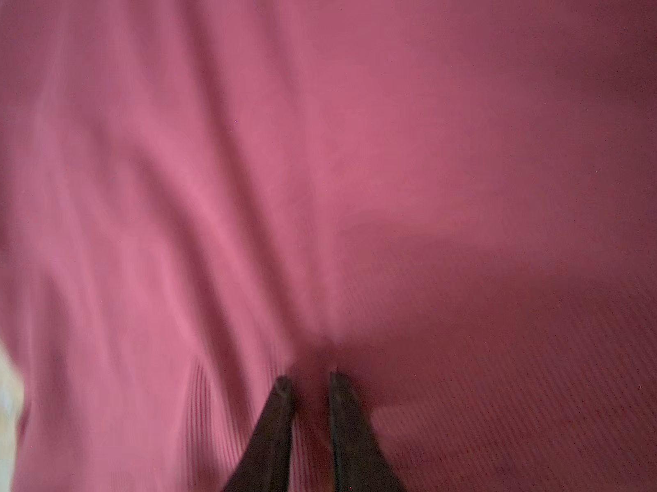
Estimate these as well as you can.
Would you say the surface at (x=6, y=94) lies more than 7.9 centimeters from where the camera is?
[1] No [2] Yes
Answer: 2
How far off is the surface at (x=343, y=171) from whoever took this picture?
[1] 9 centimeters [2] 4 centimeters
Answer: 1
distance from camera to the surface at (x=283, y=20)?
[1] 9 centimeters [2] 20 centimeters
Answer: 1
So how far away from us is the surface at (x=453, y=31) in this picture?
[1] 15 centimeters [2] 8 centimeters
Answer: 2
How much is the distance from the surface at (x=178, y=129) to the surface at (x=174, y=377)?
[1] 10 centimeters [2] 7 centimeters
Answer: 1
Next: the surface at (x=71, y=126) or the surface at (x=178, y=129), which is closer to the camera?
[1] the surface at (x=178, y=129) [2] the surface at (x=71, y=126)
Answer: 1
